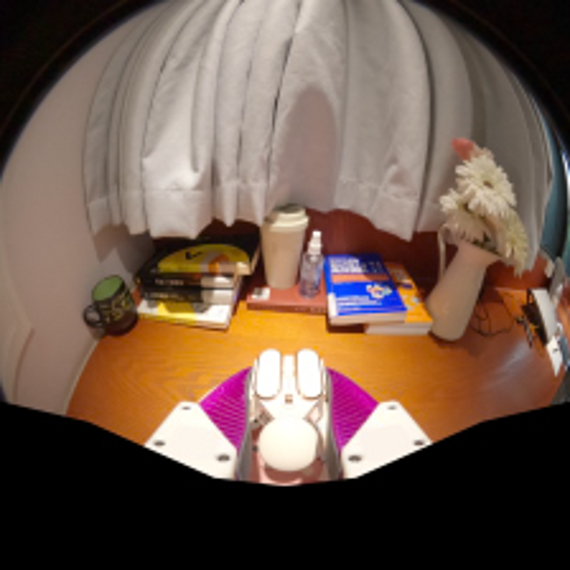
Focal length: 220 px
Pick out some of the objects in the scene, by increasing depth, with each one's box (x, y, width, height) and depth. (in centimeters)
dark green mug: [84, 275, 53, 61], 32.8 cm
white vase: [425, 234, 76, 107], 35.6 cm
white travel cup: [262, 204, 46, 86], 38.4 cm
yellow book: [366, 262, 67, 74], 38.8 cm
yellow book: [137, 298, 97, 30], 40.2 cm
clear spray bottle: [300, 232, 23, 66], 40.9 cm
black book: [140, 285, 97, 20], 41.0 cm
blue book: [323, 254, 84, 69], 43.6 cm
yellow book: [155, 234, 105, 41], 44.4 cm
red book: [247, 267, 81, 49], 45.5 cm

